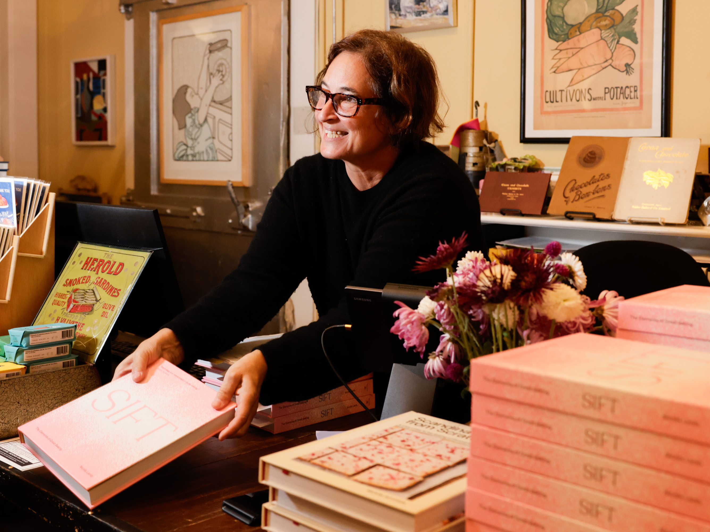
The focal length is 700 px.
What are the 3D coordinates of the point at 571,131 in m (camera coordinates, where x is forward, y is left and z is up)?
(2.83, -0.88, 0.54)

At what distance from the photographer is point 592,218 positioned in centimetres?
247

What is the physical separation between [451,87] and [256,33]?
1154mm

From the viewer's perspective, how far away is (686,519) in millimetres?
537

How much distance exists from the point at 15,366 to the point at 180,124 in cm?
298

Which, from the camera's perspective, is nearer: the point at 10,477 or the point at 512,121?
the point at 10,477

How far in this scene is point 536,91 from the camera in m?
2.91

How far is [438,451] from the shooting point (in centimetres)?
79

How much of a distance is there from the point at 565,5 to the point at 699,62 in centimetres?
57

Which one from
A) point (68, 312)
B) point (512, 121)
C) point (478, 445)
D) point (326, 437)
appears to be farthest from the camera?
point (512, 121)

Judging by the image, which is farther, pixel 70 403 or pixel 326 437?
pixel 70 403

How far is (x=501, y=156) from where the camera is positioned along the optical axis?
3.01 metres

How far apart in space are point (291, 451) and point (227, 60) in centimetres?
336

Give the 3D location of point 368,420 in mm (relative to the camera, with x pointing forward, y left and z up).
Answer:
(1344, -25, -296)

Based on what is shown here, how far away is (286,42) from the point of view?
359 centimetres

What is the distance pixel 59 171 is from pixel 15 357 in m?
3.89

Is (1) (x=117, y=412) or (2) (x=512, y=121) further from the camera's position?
(2) (x=512, y=121)

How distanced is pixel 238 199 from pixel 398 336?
2943mm

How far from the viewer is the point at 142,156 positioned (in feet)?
14.4

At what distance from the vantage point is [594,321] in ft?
2.88

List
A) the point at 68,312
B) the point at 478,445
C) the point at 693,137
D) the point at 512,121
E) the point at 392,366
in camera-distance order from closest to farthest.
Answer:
the point at 478,445, the point at 392,366, the point at 68,312, the point at 693,137, the point at 512,121

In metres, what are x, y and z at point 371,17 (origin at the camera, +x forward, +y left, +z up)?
(3.39, -0.08, 1.20)

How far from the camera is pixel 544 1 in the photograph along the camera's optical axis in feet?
9.33
